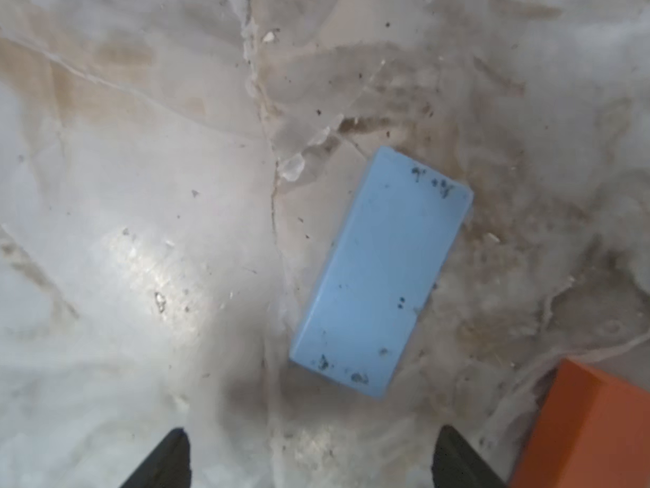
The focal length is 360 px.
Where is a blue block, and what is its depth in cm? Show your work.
Pixel: (383, 271)
Endpoints: (330, 380), (428, 167)
Apparent size = √((428 − 330)² + (380 − 167)²) = 234 px
Physical size ≈ 6.1 cm
Distance from the camera = focal length × physical size / apparent size = 360 × 6.1 / 234 = 9.4 cm
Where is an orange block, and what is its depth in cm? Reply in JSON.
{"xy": [595, 451], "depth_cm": 10.5}
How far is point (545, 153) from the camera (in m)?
0.112
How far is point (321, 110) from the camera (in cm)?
10.8
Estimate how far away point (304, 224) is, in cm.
11.1
